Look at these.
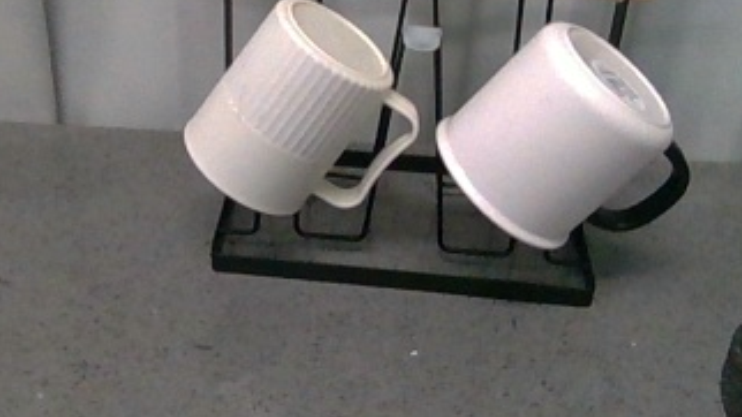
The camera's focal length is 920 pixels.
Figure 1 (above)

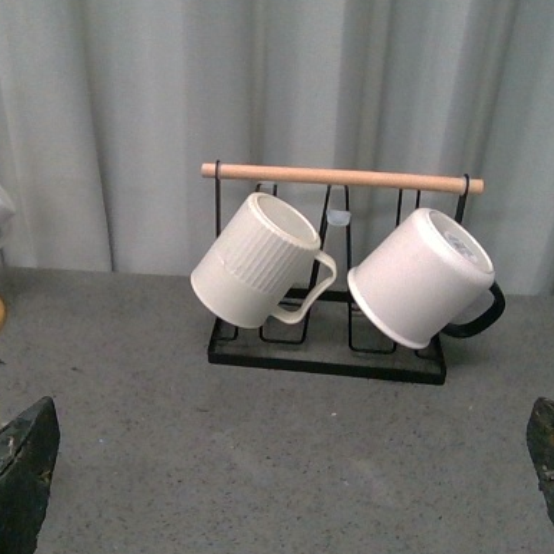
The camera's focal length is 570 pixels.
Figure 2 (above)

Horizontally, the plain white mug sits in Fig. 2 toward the right.
